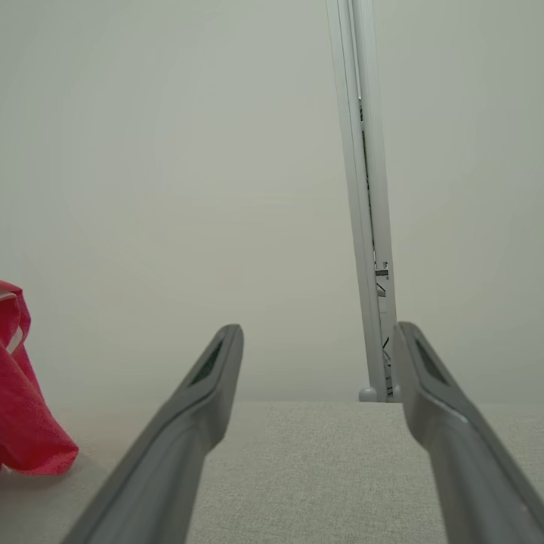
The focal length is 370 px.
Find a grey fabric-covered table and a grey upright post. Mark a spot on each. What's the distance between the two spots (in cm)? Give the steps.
Grey fabric-covered table: at (320, 468), depth ≈ 36.6 cm
Grey upright post: at (358, 188), depth ≈ 70.1 cm
Gap across the image ≈ 36.2 cm
Depth gap = 70.1 − 36.6 = 33.5 cm
Total distance = √(gap across the image² + depth gap²) = √(36.2² + 33.5²) = 49.3 cm
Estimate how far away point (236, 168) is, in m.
0.727
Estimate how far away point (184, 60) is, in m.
0.683
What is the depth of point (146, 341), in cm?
87.2
